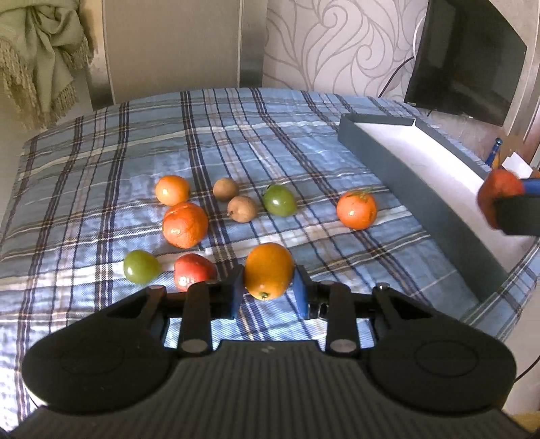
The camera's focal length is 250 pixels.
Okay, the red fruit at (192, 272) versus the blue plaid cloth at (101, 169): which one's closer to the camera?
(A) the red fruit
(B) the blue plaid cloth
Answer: A
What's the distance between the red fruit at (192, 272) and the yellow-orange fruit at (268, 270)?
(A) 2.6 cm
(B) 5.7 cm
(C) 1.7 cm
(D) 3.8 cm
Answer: B
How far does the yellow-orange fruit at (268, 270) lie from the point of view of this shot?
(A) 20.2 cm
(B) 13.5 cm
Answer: B
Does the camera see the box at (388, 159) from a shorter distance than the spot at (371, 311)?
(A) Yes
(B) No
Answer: B
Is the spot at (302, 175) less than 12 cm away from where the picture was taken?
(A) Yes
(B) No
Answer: B
